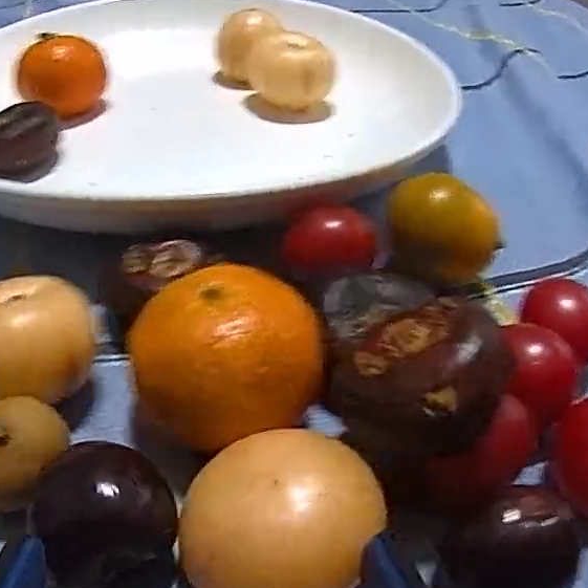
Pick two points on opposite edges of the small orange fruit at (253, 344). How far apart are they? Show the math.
True size: about 4.6 cm
Edges: (134, 384), (320, 322)
Apparent size = sqrt((320 - 134)^2 + (384 - 322)^2) = 196 px
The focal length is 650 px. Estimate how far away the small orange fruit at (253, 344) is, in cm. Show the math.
Distance = focal length * true size / apparent size = 650 * 4.6 / 196 = 15.3 cm
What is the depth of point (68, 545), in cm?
12.3
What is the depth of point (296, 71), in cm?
26.1
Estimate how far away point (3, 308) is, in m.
0.159
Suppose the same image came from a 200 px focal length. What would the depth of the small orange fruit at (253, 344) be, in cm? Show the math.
Distance = focal length * true size / apparent size = 200 * 4.6 / 196 = 4.7 cm
